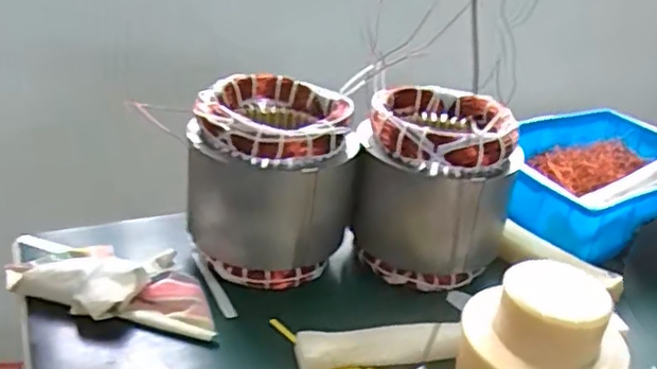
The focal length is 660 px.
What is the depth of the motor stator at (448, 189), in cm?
66.2
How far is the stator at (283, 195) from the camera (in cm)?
63.6
